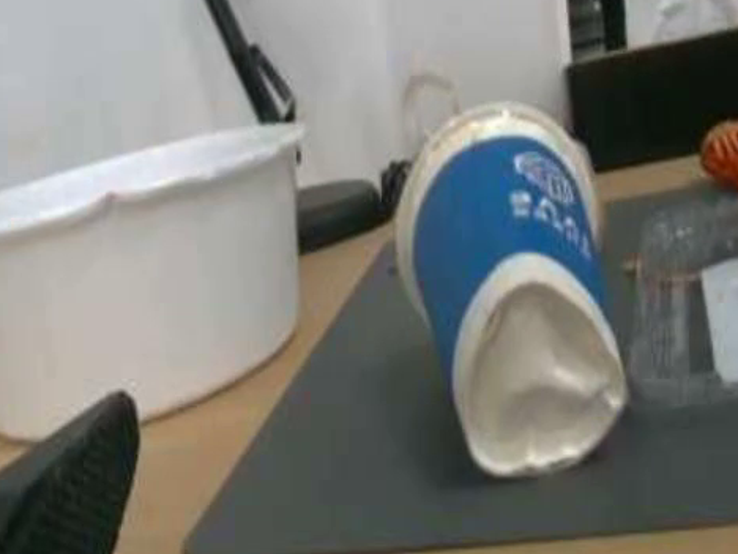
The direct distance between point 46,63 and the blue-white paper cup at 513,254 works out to 85.0 cm.
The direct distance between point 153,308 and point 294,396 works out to 7.7 cm.
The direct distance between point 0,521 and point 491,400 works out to 19.6 cm.
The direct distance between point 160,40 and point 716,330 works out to 74.4 cm.
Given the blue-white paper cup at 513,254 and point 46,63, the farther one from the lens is point 46,63.
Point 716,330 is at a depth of 33.0 cm.
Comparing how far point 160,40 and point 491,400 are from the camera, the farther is point 160,40.
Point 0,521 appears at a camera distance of 8.5 cm.
